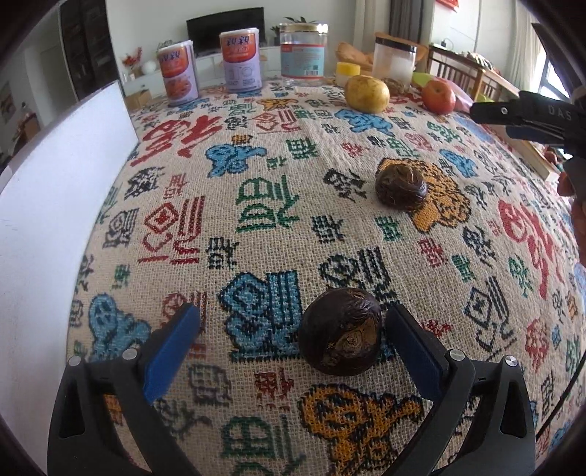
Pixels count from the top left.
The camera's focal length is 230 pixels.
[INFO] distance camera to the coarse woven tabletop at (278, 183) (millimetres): 171
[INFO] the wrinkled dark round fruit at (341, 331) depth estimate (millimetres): 81
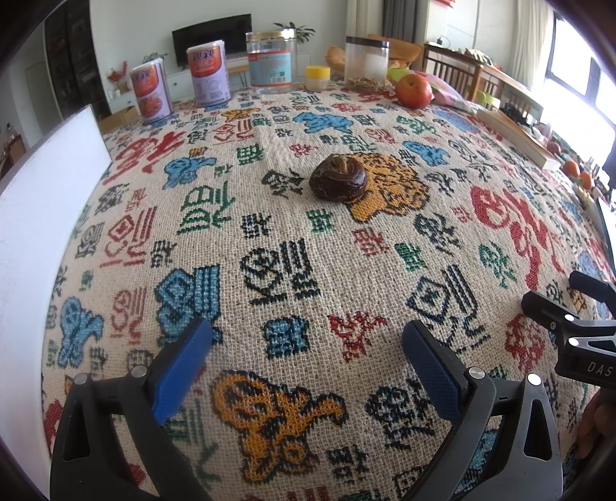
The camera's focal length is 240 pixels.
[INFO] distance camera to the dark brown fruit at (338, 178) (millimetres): 153
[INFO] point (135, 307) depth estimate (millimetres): 117
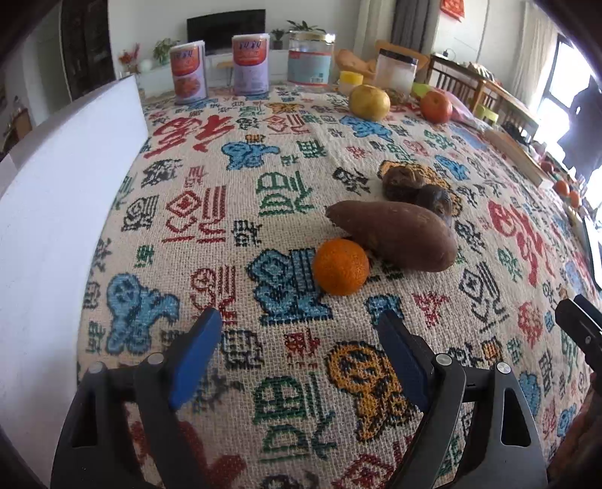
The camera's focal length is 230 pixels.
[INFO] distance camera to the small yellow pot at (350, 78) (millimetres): 350
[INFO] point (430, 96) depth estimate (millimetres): 314
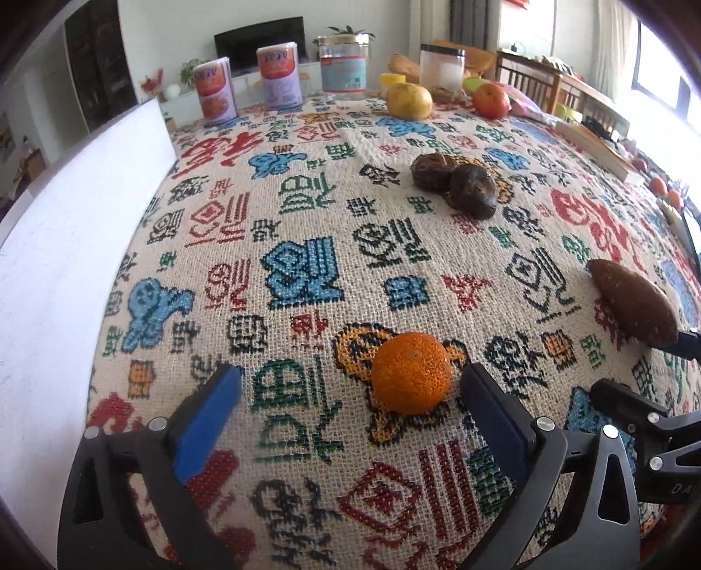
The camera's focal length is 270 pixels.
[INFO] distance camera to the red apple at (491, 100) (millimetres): 310
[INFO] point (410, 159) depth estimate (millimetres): 227
